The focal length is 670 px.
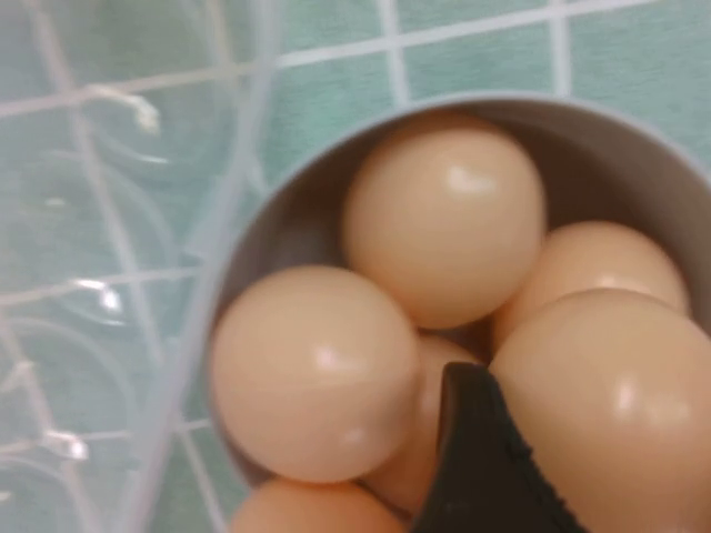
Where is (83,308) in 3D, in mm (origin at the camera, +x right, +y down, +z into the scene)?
(-74, 10, 184)

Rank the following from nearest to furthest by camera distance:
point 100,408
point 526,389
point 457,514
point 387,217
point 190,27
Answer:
point 457,514
point 526,389
point 387,217
point 190,27
point 100,408

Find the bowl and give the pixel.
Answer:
(622, 167)

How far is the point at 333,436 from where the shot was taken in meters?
0.125

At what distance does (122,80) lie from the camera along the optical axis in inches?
6.30

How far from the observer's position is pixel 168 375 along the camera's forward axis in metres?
0.194

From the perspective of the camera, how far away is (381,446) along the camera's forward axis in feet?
0.423

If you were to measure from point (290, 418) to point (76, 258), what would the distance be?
0.087 meters

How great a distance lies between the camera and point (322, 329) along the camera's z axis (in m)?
0.127

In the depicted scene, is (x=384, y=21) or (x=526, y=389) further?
(x=384, y=21)

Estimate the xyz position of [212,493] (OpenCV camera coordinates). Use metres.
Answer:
(-0.045, 0.069, 0.213)

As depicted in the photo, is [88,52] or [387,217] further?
[88,52]

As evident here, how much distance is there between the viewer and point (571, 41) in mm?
160

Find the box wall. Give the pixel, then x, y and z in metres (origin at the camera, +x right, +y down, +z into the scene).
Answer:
(168, 334), at (-0.053, 0.017, 0.188)

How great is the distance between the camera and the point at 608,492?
0.102 meters

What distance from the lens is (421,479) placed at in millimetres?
144

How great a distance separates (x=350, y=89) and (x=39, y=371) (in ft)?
0.384

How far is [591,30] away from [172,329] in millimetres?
131

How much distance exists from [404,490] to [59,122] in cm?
11.8
